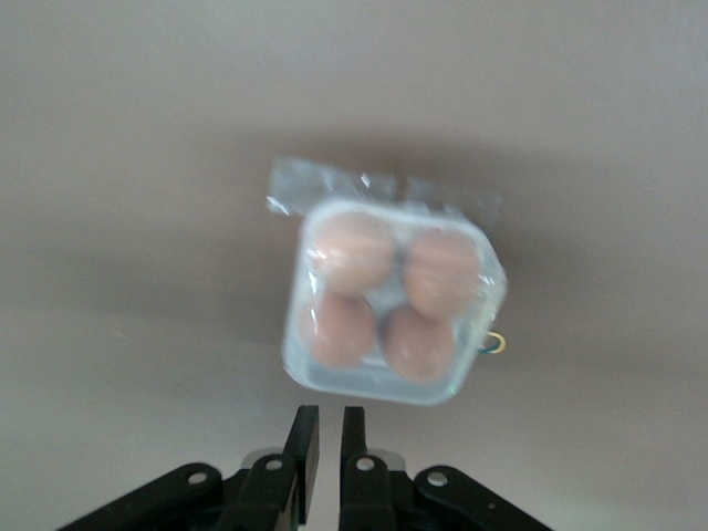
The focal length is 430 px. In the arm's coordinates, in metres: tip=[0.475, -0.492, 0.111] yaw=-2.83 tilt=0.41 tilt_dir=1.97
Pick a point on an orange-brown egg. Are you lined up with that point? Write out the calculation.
Orange-brown egg: at (337, 326)
Going straight down, the gripper lands at: (331, 332)
Error right in the picture ≈ 0.004 m
Error up in the picture ≈ 0.002 m
Picture right, in the arm's axes = (cos(yaw), sin(yaw)) = (cos(-2.83), sin(-2.83)) = (-0.952, -0.307)
Picture up, in the arm's axes = (-sin(yaw), cos(yaw)) = (0.307, -0.952)
Move = error right × picture right + error up × picture up = 0.004 × (-0.952, -0.307) + 0.002 × (0.307, -0.952) = (-0.003, -0.003) m
Goal = tip + move = (0.475, -0.492) + (-0.003, -0.003) = (0.472, -0.495) m
Distance to move = √((-0.003)² + (-0.003)²) = 0.004 m
Lined up (within 0.02 m)? 0.004 < 0.02, so yes
